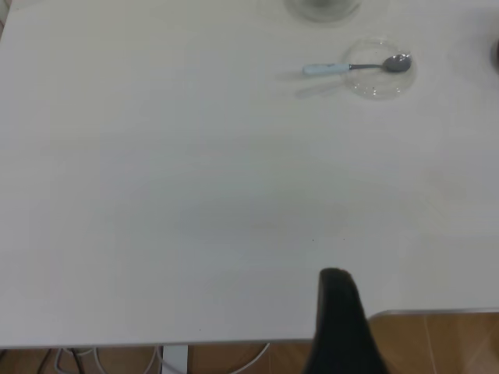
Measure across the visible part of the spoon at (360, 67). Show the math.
Physical size ≈ 13.0 cm
Edges: (304, 73), (411, 62)
Apparent size = sqrt((411 - 304)^2 + (73 - 62)^2) = 108 px
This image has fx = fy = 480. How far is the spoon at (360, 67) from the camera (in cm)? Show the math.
Depth = focal length * physical size / apparent size = 480 * 13.0 / 108 = 57.8 cm
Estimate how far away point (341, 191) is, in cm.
50.6
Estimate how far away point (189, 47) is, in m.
0.596
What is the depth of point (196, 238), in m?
0.485
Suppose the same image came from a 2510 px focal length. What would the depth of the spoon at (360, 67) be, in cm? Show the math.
Depth = focal length * physical size / apparent size = 2510 * 13.0 / 108 = 302.1 cm
